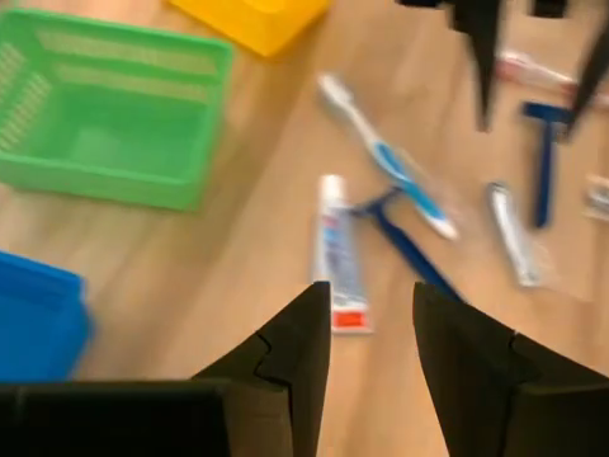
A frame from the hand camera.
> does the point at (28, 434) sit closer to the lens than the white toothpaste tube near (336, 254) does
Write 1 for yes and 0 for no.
1
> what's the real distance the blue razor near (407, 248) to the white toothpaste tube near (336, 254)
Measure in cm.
Approx. 5.0 cm
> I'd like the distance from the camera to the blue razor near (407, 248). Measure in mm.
Approx. 268 mm
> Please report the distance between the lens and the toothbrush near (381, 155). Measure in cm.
Approx. 29.8 cm
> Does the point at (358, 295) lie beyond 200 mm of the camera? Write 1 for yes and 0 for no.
1
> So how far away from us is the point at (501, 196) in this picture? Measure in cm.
Approx. 28.1 cm
